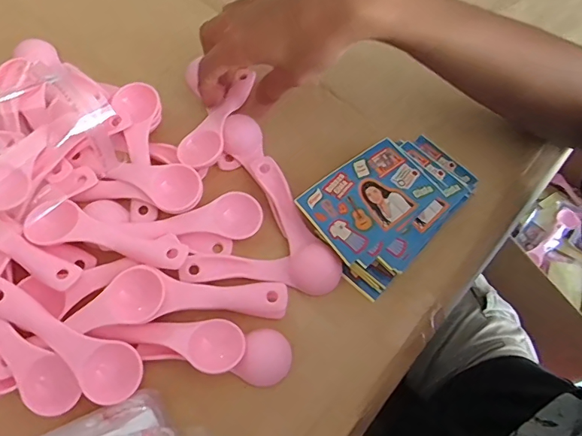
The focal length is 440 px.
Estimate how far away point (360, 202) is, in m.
0.321
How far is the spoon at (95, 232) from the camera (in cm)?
30.2
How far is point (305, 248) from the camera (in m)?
0.320
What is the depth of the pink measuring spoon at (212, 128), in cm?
35.8
